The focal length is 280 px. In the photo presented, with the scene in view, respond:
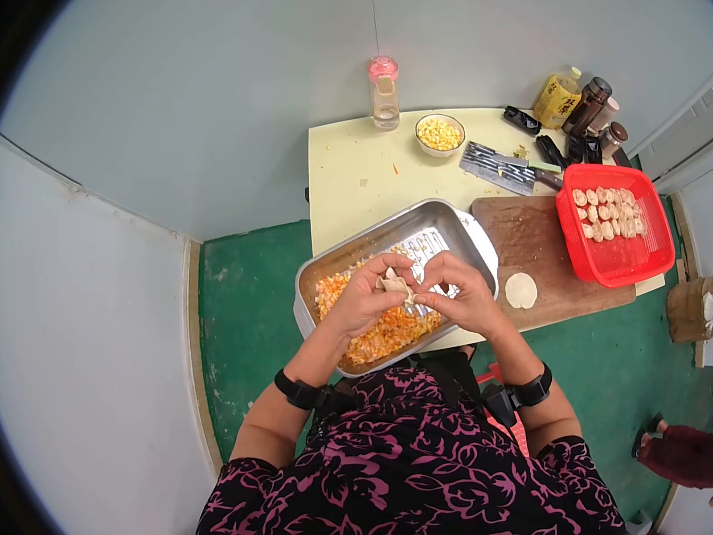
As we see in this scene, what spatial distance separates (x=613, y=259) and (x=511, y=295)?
316 millimetres

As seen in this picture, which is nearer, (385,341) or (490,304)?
(490,304)

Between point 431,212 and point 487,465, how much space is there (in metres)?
0.47

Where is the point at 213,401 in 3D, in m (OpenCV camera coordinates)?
(-0.830, 0.738, 1.260)

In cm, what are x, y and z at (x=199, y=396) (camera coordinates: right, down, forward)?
(-87.0, 67.8, 118.6)

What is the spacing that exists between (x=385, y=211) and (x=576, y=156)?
0.57 metres

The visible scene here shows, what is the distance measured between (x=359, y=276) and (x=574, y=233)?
449 mm

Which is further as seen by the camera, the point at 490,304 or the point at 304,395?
the point at 304,395

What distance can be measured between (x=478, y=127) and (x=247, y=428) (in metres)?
0.80

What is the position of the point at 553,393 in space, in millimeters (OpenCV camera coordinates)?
(253, 169, 264)

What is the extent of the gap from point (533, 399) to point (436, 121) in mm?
599

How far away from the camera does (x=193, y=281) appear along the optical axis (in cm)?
129.5

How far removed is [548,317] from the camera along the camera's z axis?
0.46m

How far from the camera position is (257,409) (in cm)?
31.6

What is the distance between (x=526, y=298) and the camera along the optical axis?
0.48m

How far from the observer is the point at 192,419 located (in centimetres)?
108.8

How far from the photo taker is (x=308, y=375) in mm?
328

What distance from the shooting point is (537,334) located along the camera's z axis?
43.59 inches

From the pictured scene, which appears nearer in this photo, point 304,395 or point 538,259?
point 304,395

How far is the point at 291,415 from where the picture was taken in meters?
0.31

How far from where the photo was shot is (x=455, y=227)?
519 millimetres
